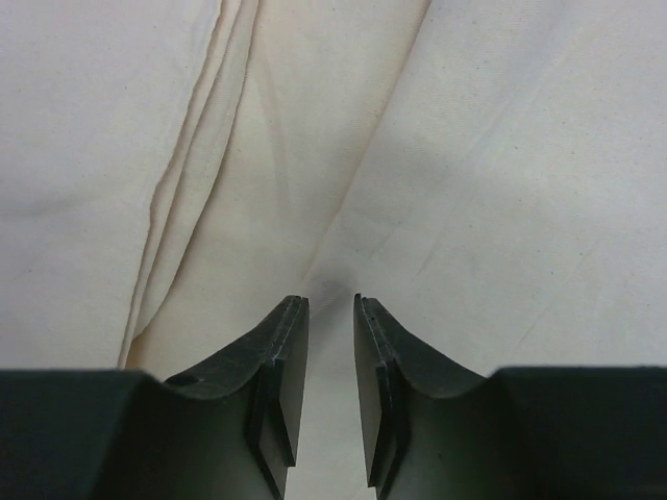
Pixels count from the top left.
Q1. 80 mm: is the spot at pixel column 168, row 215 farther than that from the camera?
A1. yes

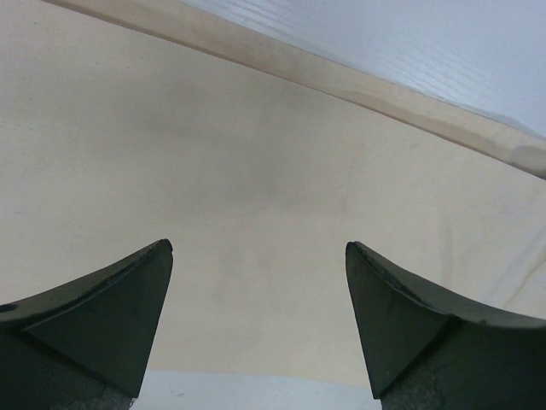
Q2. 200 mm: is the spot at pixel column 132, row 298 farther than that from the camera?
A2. no

